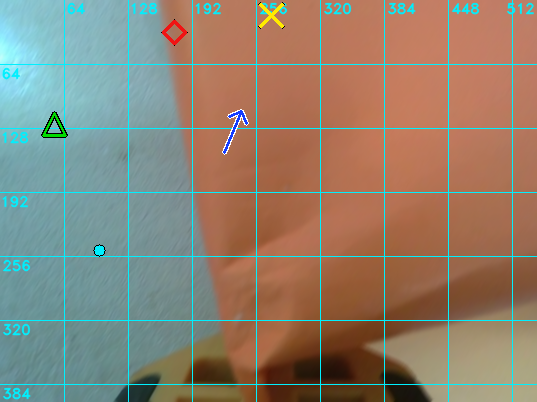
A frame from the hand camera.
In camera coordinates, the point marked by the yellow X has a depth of 123 millimeters.
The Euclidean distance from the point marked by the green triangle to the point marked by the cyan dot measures 46 millimeters.
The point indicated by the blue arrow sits 113 millimeters from the camera.
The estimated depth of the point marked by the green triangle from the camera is 118 millimeters.
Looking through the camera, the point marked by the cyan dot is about 110 millimeters away.
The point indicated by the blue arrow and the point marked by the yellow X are 39 millimeters apart.
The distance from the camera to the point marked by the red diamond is 124 millimeters.
